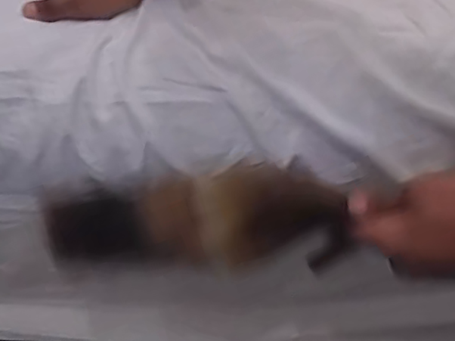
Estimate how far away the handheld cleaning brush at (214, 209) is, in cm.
47.4
